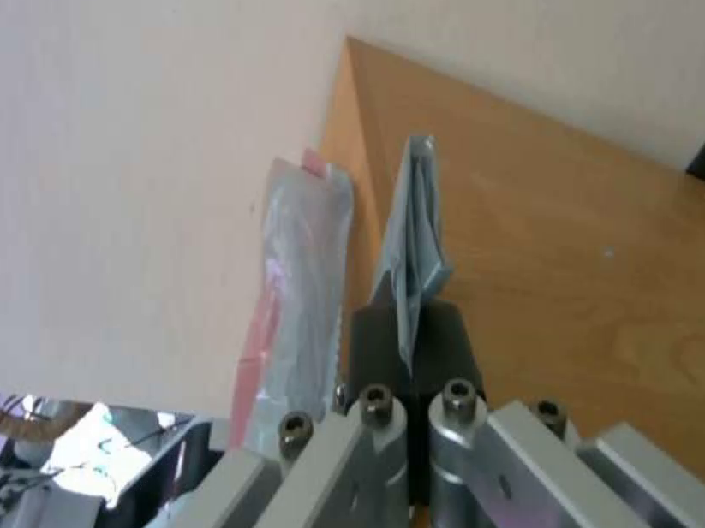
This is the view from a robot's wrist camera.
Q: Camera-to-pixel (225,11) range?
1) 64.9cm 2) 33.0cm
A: 2
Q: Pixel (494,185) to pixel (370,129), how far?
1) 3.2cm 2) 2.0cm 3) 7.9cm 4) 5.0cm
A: 3
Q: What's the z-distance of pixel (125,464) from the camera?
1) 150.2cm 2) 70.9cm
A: 1
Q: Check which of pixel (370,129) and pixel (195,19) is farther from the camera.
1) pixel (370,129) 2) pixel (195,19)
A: 2
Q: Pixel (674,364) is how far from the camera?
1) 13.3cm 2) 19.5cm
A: 2
